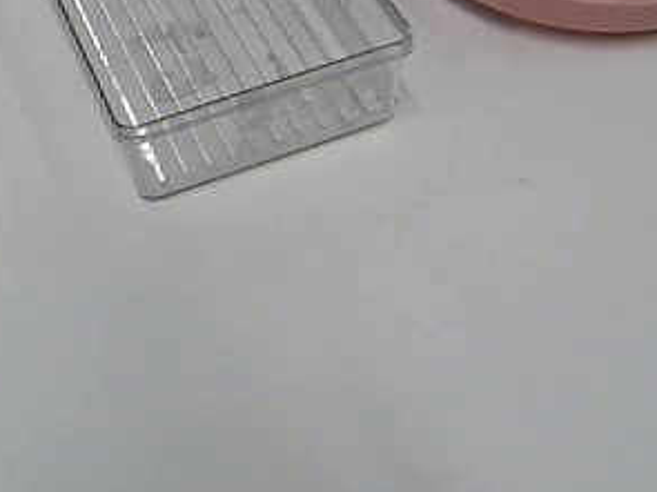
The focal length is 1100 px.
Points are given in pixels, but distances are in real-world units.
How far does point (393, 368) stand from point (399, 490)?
0.049m

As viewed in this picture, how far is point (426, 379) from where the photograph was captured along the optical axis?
0.414m

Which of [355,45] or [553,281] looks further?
[355,45]

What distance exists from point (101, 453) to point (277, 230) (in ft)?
0.393

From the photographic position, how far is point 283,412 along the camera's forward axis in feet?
1.329

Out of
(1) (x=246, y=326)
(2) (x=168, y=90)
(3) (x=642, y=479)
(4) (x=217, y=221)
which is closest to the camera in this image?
(3) (x=642, y=479)

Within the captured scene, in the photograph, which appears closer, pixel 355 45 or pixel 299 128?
pixel 299 128

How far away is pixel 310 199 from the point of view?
1.538ft

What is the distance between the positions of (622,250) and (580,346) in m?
0.051

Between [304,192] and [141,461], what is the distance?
0.140 meters

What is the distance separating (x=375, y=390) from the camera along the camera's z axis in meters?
0.411

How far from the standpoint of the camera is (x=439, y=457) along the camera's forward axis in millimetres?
394

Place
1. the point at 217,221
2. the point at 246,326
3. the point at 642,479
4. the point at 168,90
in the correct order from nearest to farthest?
the point at 642,479, the point at 246,326, the point at 217,221, the point at 168,90

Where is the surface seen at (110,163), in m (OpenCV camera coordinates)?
(-0.097, -0.037, 0.481)

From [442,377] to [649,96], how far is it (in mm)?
179

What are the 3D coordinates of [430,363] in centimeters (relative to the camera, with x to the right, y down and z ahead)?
(3.8, 4.4, 41.8)

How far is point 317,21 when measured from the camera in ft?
1.769

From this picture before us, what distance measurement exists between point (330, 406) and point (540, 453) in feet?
0.246

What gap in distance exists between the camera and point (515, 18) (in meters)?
0.539

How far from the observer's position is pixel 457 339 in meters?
0.425

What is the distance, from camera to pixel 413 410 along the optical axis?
40.6 centimetres

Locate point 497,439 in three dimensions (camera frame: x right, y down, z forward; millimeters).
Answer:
(59, 68, 399)

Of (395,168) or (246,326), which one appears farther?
(395,168)
